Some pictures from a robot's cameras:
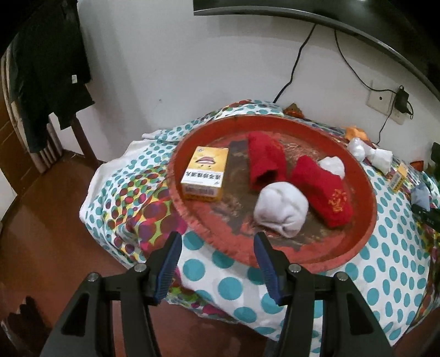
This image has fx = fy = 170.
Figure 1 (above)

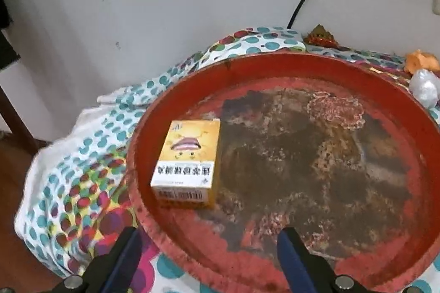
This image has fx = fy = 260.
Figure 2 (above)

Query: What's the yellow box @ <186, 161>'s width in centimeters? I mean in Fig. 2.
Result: 5.2 cm.
